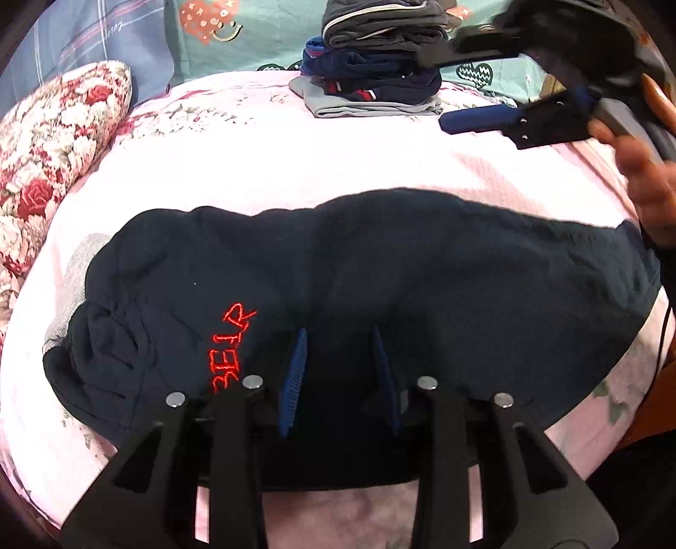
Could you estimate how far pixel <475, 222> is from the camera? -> approximately 15.5 centimeters
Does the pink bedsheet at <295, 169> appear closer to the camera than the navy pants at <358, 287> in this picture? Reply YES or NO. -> NO
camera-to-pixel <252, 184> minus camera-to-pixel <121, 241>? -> approximately 10.4 centimeters
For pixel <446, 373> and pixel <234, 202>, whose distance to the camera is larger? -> pixel <234, 202>
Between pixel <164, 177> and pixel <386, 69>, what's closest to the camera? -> pixel <164, 177>
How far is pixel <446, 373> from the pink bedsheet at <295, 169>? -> approximately 22.1 centimeters
